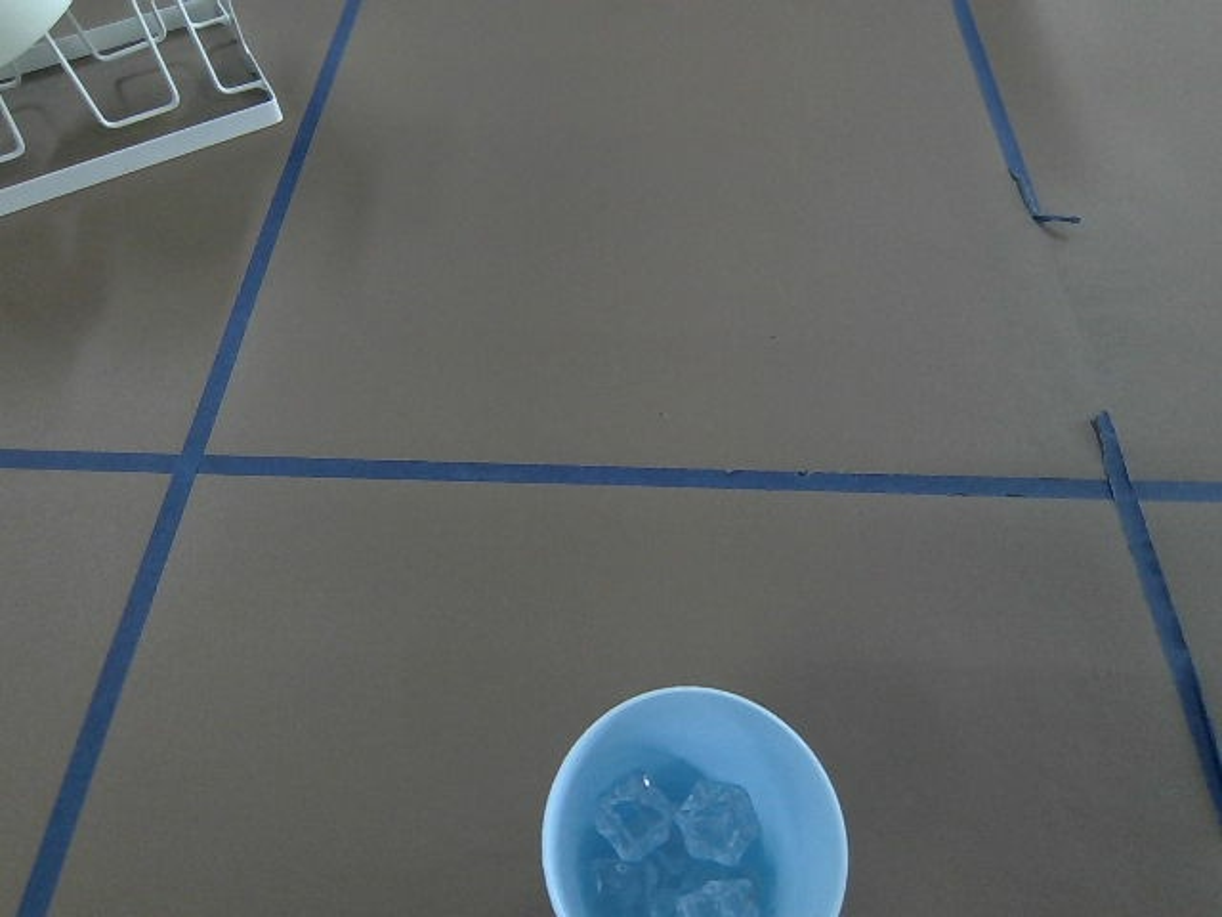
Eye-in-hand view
> Looking at the ice at pixel column 718, row 822, how wide is it?
[A] 0.013 meters [B] 0.043 meters [C] 0.024 meters
C
